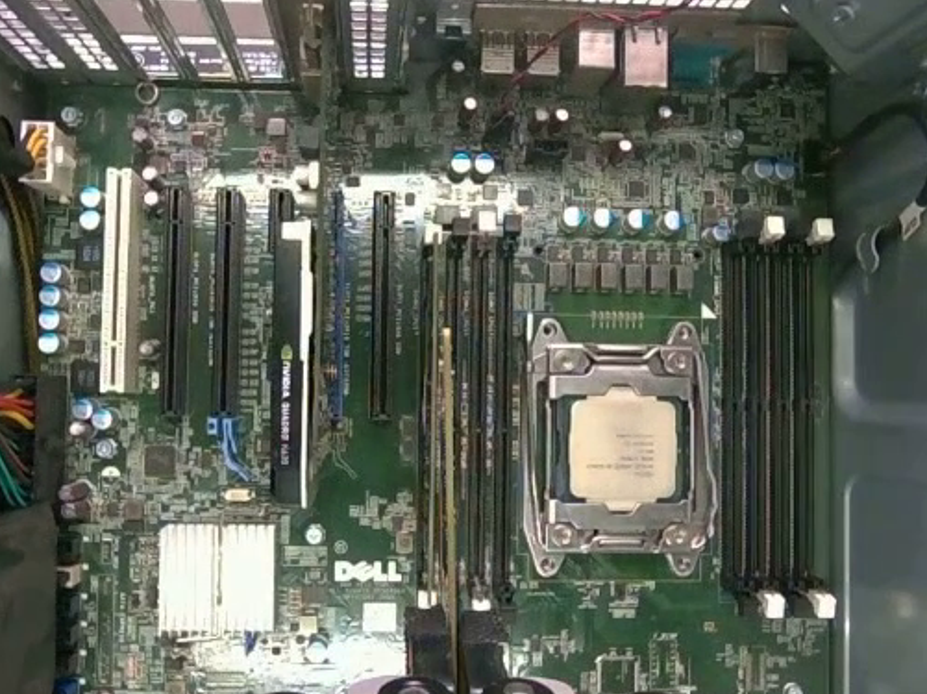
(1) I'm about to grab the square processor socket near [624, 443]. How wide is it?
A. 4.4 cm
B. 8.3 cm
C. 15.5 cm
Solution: A.
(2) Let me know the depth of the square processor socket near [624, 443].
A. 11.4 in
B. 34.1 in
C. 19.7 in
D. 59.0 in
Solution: A.
